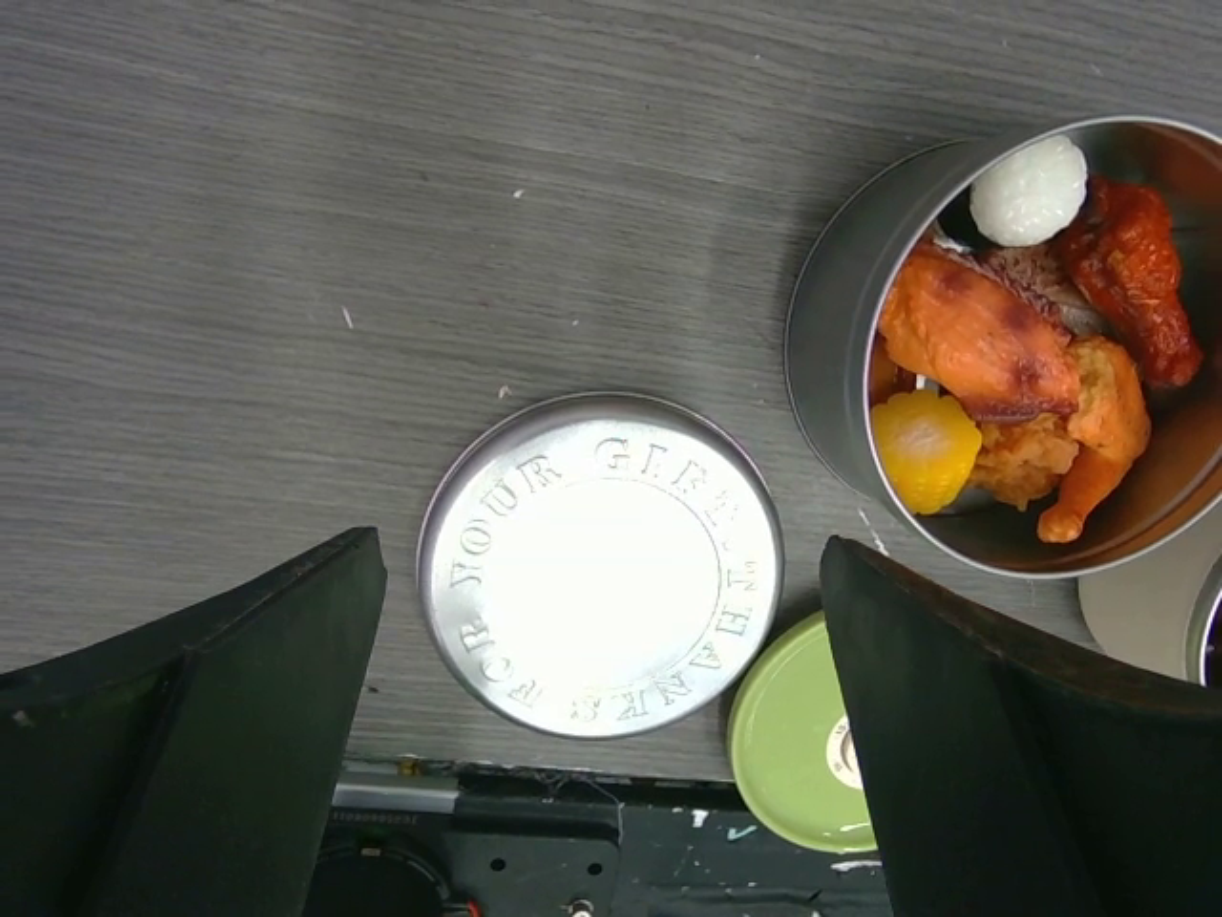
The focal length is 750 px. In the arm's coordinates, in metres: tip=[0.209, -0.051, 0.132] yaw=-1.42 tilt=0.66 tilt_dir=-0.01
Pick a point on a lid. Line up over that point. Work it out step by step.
Lid: at (600, 562)
Going straight down, the gripper lands at: (563, 439)
Error right in the picture ≈ 0.013 m
Error up in the picture ≈ -0.045 m
Picture right, in the arm's axes = (cos(yaw), sin(yaw)) = (cos(-1.42), sin(-1.42)) = (0.150, -0.989)
Picture up, in the arm's axes = (-sin(yaw), cos(yaw)) = (0.989, 0.150)
Move = error right · picture right + error up · picture up = 0.013 · (0.150, -0.989) + (-0.045) · (0.989, 0.150) = (-0.043, -0.020) m
Target = tip + move = (0.209, -0.051) + (-0.043, -0.020) = (0.166, -0.071) m
Distance to move = √((-0.043)² + (-0.020)²) = 0.047 m
Already lined up (within 0.02 m)? 0.047 ≥ 0.02, so no
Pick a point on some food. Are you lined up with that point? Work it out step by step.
Food: at (927, 440)
Going straight down, the gripper lands at: (563, 439)
Error right in the picture ≈ 0.112 m
Error up in the picture ≈ 0.005 m
Picture right, in the arm's axes = (cos(yaw), sin(yaw)) = (cos(-1.42), sin(-1.42)) = (0.150, -0.989)
Picture up, in the arm's axes = (-sin(yaw), cos(yaw)) = (0.989, 0.150)
Move = error right · picture right + error up · picture up = 0.112 · (0.150, -0.989) + 0.005 · (0.989, 0.150) = (0.022, -0.110) m
Target = tip + move = (0.209, -0.051) + (0.022, -0.110) = (0.231, -0.161) m
Distance to move = √(0.022² + (-0.110)²) = 0.112 m
Lined up (within 0.02 m)? 0.112 ≥ 0.02, so no
